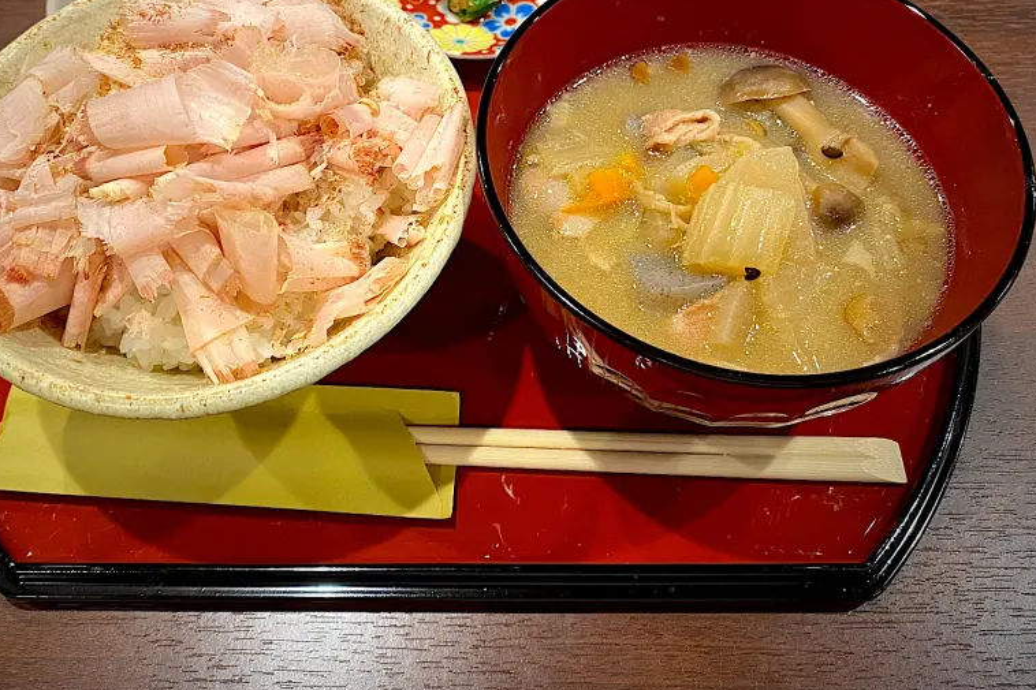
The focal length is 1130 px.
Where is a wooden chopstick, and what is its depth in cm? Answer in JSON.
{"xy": [667, 454], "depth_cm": 28.3}
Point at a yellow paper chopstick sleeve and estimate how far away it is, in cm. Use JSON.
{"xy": [238, 452], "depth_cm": 28.3}
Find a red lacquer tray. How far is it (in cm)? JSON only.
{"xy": [491, 506], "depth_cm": 28.1}
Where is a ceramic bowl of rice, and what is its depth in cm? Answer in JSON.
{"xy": [155, 323], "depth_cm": 26.9}
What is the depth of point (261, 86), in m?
0.292
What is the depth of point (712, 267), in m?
0.274
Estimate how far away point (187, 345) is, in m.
0.264
